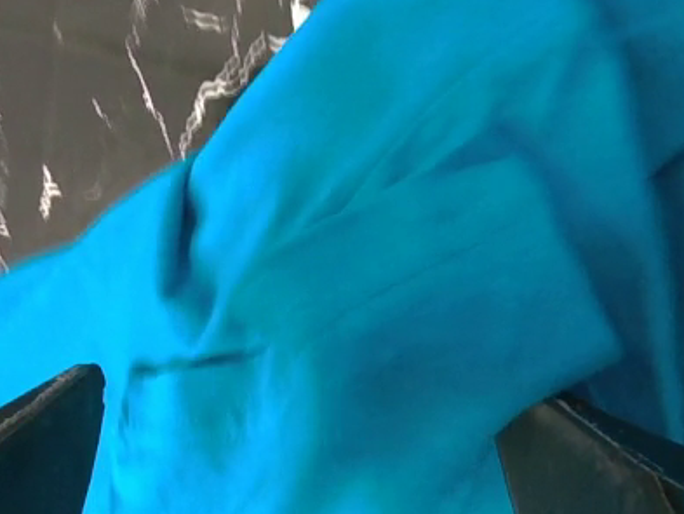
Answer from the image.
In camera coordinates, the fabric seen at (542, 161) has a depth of 12.9 centimeters.
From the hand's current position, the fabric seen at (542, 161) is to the right.
